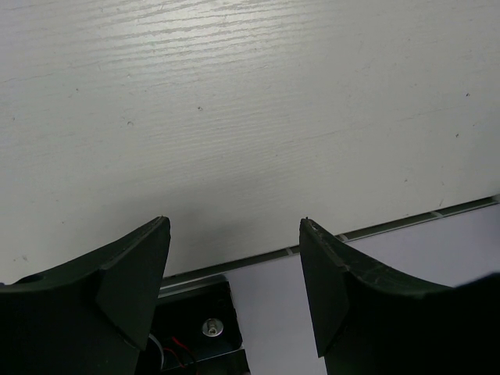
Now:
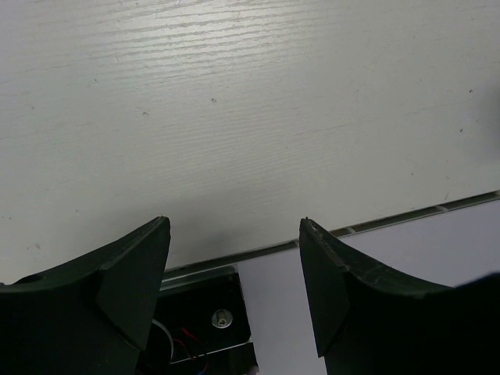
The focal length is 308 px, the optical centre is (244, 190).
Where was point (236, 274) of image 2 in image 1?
[226, 283]
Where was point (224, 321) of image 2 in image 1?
[215, 330]
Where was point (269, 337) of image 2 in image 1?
[261, 343]
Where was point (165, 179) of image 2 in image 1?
[152, 189]
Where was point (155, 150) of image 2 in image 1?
[141, 160]
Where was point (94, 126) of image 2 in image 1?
[78, 136]
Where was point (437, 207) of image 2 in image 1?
[432, 213]
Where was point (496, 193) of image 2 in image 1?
[492, 198]
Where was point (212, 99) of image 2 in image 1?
[198, 107]
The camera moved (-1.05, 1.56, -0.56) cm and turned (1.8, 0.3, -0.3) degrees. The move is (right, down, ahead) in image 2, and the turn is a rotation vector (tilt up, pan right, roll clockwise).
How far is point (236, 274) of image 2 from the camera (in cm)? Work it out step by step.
Match in image 1: (226, 283)
Lens distortion: small
Without the rotation = (226, 283) rotated by (-1.8, -0.3, 0.3) degrees = (224, 294)
Disparity in y = 294 - 274 = 20 px
Pixels from centre = 294 - 190 = 104 px
Depth = (focal length * move down - pixels from centre * move ahead) / disparity = (308 * 1.56 - 104 * (-0.56)) / 20 = (480.48 - (-58.24)) / 20 = 538.72 / 20 = 26.9 cm
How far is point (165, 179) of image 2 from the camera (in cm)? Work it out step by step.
Match in image 1: (152, 189)
Lens distortion: small
Without the rotation = (152, 189) rotated by (-1.8, -0.3, 0.3) degrees = (150, 198)
Disparity in y = 198 - 179 = 19 px
Pixels from centre = 198 - 190 = 8 px
Depth = (focal length * move down - pixels from centre * move ahead) / disparity = (308 * 1.56 - 8 * (-0.56)) / 19 = (480.48 - (-4.48)) / 19 = 484.96 / 19 = 25.5 cm
